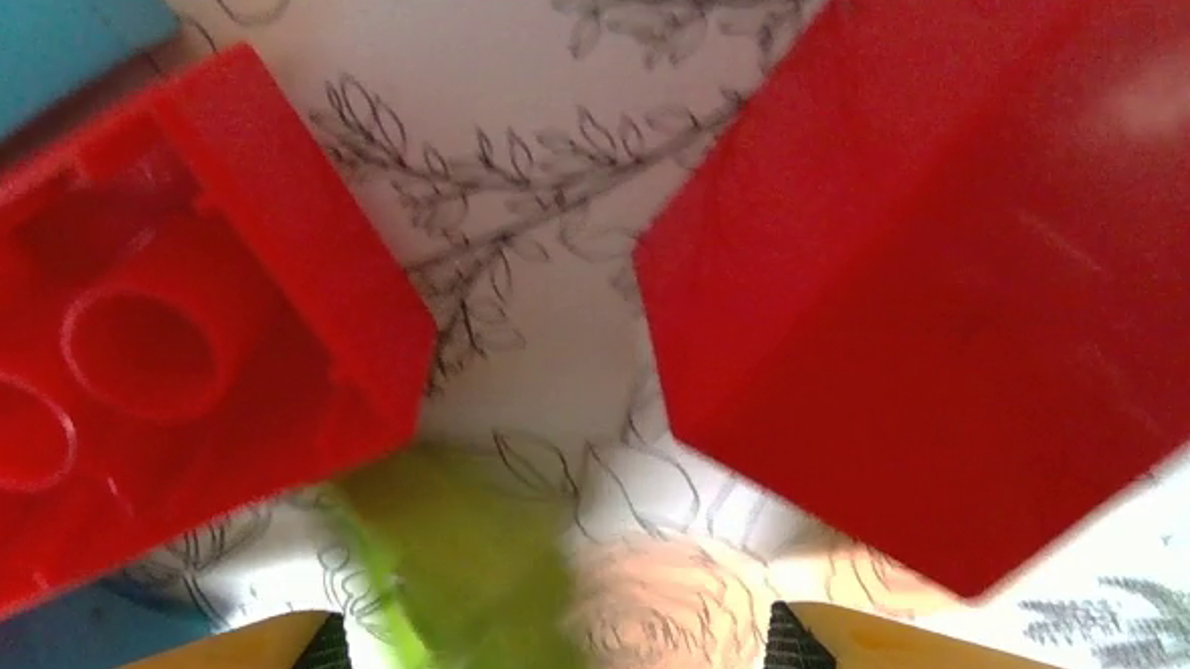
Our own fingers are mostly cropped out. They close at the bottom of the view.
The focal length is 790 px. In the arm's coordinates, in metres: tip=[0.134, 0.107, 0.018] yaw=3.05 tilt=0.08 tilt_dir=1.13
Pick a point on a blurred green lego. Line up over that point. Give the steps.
Blurred green lego: at (483, 643)
Going straight down, the gripper lands at: (559, 598)
Gap right in the image ≈ -0.008 m
Gap up in the image ≈ 0.001 m
Image right, in the arm's axes = (cos(yaw), sin(yaw)) = (cos(3.05), sin(3.05)) = (-0.996, 0.091)
Image up, in the arm's axes = (-sin(yaw), cos(yaw)) = (-0.091, -0.996)
Move = gap right × image right + gap up × image up = -0.008 × (-0.996, 0.091) + 0.001 × (-0.091, -0.996) = (0.008, -0.002) m
Goal = tip + move = (0.134, 0.107) + (0.008, -0.002) = (0.142, 0.105) m
Length of the move = √(0.008² + (-0.002)²) = 0.008 m
Lined up already (within 0.02 m)? 0.008 < 0.02, so yes
